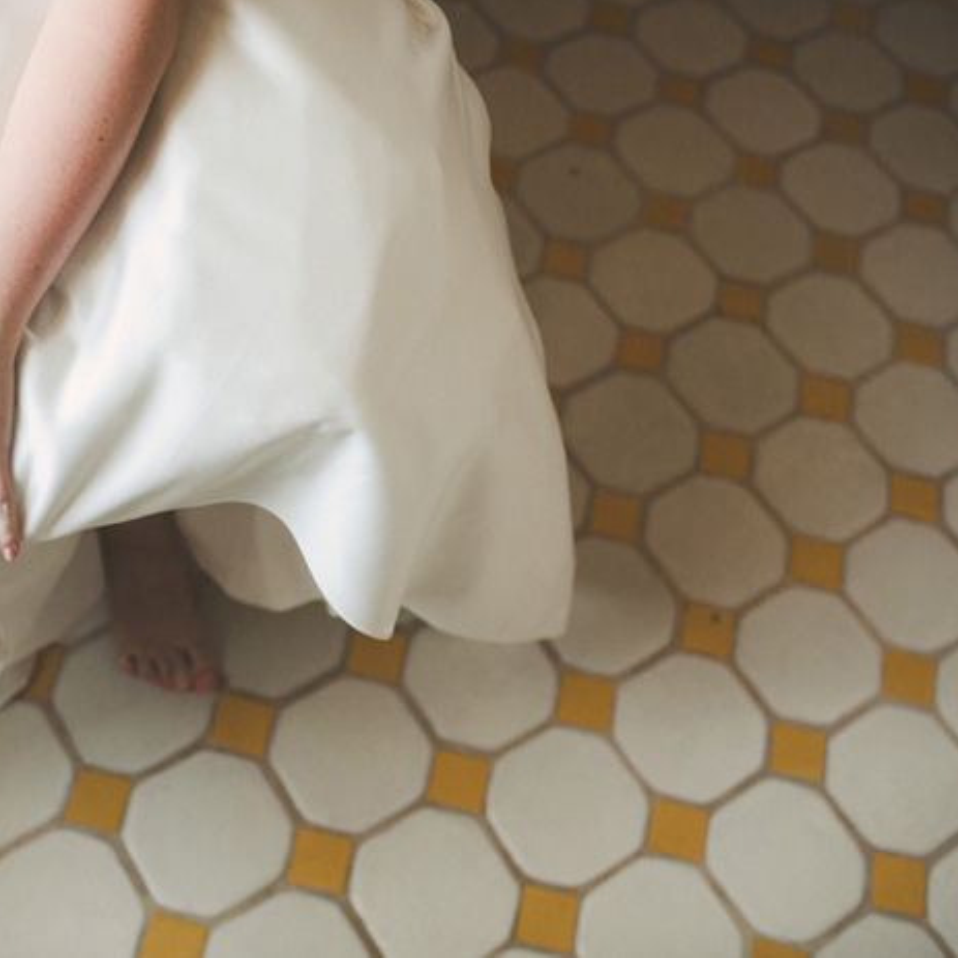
Operator: To pick up the white octagonal tile at pixel (207, 832), how wide is it across?
Robot: 0.13 meters
Operator: Depth reading at the white octagonal tile at pixel (207, 832)?
Robot: 1.43 meters
